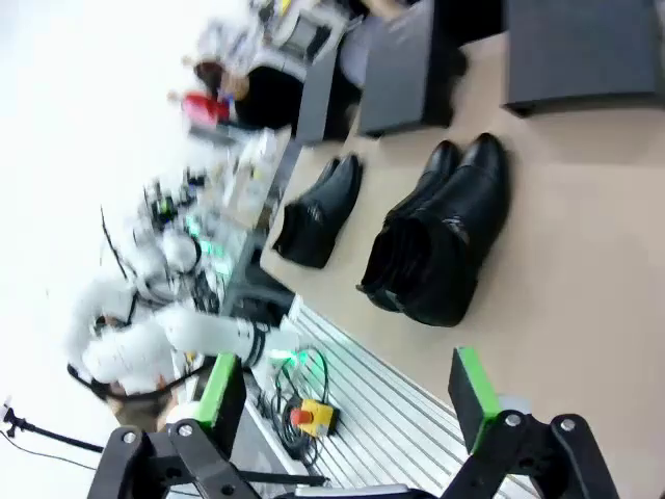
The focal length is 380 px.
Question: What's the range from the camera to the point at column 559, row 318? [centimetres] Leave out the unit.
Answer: 34.2

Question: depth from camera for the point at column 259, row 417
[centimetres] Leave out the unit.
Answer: 107.8

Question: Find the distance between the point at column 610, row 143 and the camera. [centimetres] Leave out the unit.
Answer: 33.1

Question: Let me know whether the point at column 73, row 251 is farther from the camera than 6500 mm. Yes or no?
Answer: no

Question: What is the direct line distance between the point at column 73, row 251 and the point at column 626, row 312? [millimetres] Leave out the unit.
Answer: 5246

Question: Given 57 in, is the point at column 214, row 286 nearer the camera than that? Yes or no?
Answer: no

